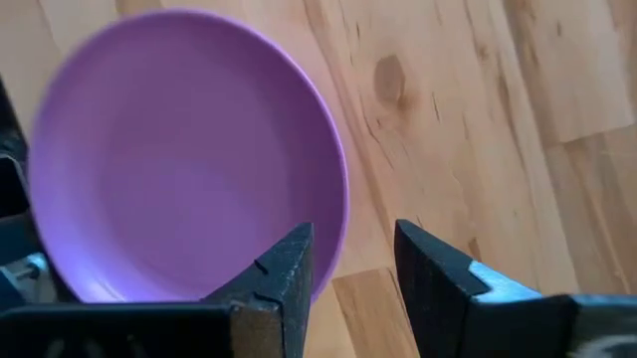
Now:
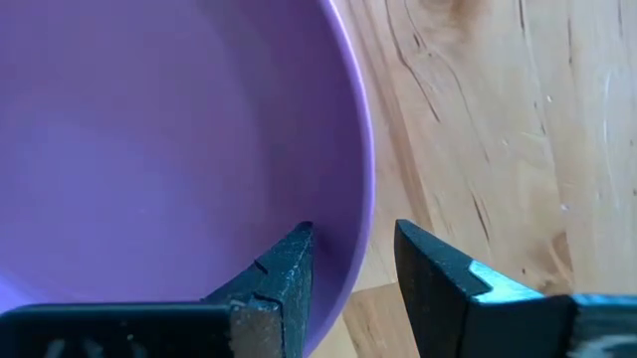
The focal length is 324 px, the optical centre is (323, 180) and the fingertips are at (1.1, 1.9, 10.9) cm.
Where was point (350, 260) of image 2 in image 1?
[335, 249]
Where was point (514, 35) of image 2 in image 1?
[434, 124]
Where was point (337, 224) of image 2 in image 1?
[326, 223]
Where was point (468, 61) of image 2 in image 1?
[409, 137]
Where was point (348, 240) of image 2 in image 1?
[333, 235]
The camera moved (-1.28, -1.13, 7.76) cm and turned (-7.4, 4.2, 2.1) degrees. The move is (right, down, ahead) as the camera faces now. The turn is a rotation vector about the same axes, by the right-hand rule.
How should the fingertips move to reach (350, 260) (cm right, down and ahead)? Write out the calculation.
Match in image 1: (335, 249)
Lens distortion: small
Without the rotation = (335, 249) rotated by (7.4, -4.2, -2.1) degrees = (313, 206)
Disparity in y = 206 - 260 = -54 px
Pixels from centre = 206 - 180 = 26 px
Depth = (focal length × move down - pixels from centre × move ahead) / disparity = (324 × (-1.13) - 26 × 7.76) / (-54) = (-366.12 - 201.76) / (-54) = -567.88 / (-54) = 10.5 cm
Right of the camera = (x - centre x) × depth / focal length = (350 - 323) × 10.5 / 324 = 0.9 cm
Down from the camera = (y - centre y) × depth / focal length = (260 - 180) × 10.5 / 324 = 2.6 cm
From the fingertips = (right, down, depth) - fingertips = (0.9, 2.6, 10.5) - (1.1, 1.9, 10.9) = (-0.2, 0.7, -0.4) cm
Would the fingertips close on that exact spot? yes
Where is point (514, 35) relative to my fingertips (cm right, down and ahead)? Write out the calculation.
Match in image 1: (434, 124)
Lens distortion: small
Without the rotation = (434, 124) rotated by (7.4, -4.2, -2.1) degrees = (408, 78)
Disparity in x = 408 - 514 = -106 px
Pixels from centre = 408 - 323 = 85 px
Depth = (focal length × move right - pixels from centre × move ahead) / disparity = (324 × (-1.28) - 85 × 7.76) / (-106) = (-414.72 - 659.6) / (-106) = -1074.32 / (-106) = 10.1 cm
Right of the camera = (x - centre x) × depth / focal length = (514 - 323) × 10.1 / 324 = 6.0 cm
Down from the camera = (y - centre y) × depth / focal length = (35 - 180) × 10.1 / 324 = -4.5 cm
From the fingertips = (right, down, depth) - fingertips = (6.0, -4.5, 10.1) - (1.1, 1.9, 10.9) = (4.9, -6.4, -0.8) cm
Would the fingertips close on that exact spot? no
